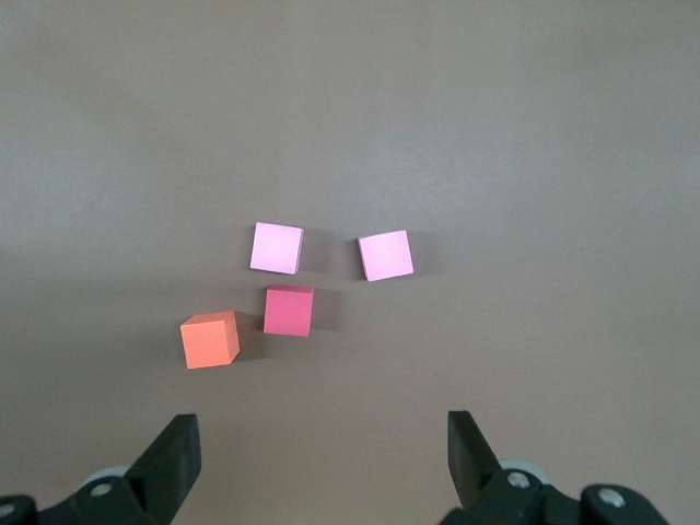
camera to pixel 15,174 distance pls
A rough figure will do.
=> About 60 centimetres
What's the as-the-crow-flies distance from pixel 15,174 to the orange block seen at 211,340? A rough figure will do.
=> About 38 centimetres
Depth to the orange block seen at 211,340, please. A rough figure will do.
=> About 57 centimetres
